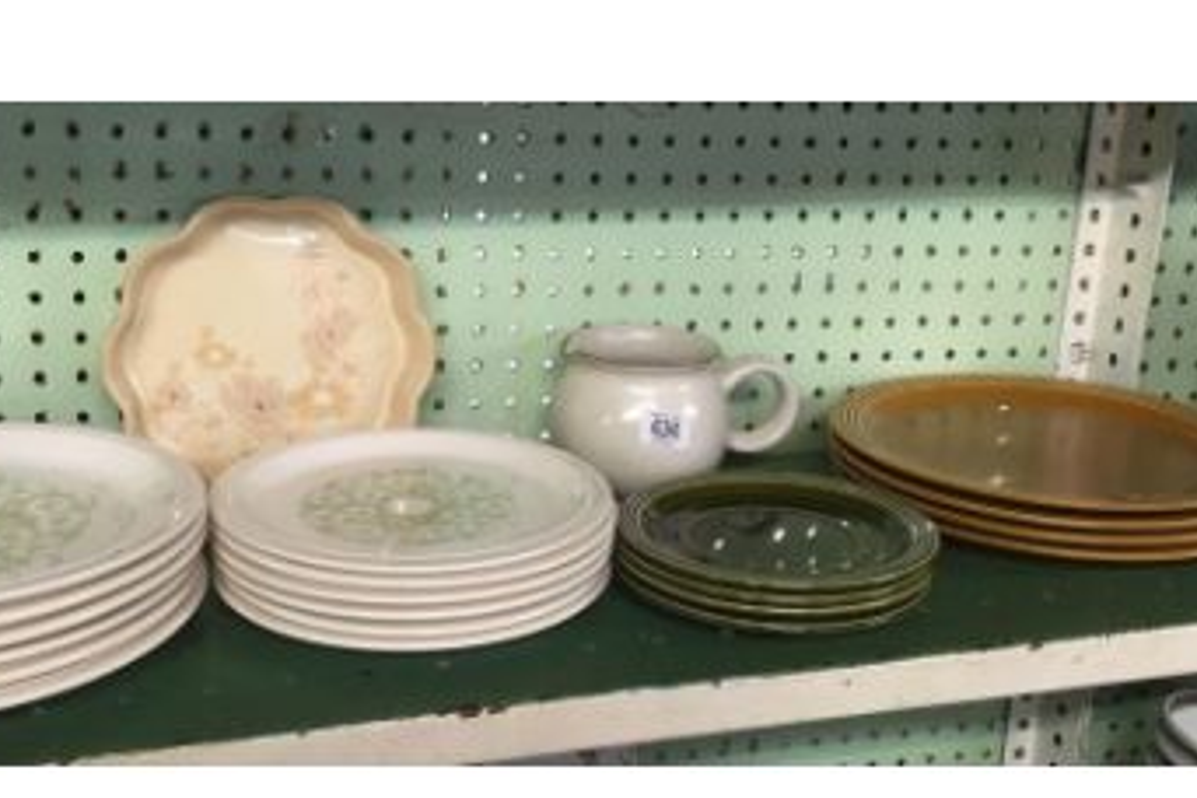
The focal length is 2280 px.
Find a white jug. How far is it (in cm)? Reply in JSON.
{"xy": [659, 404], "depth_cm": 125.3}
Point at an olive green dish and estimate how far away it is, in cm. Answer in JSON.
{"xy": [778, 533], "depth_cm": 122.5}
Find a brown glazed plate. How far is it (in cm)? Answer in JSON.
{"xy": [1055, 442], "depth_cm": 135.7}
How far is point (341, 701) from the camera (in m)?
1.08
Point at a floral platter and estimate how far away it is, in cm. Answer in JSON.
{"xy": [267, 334], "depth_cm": 127.5}
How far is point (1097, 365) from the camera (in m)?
1.45
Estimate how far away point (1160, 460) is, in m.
1.33
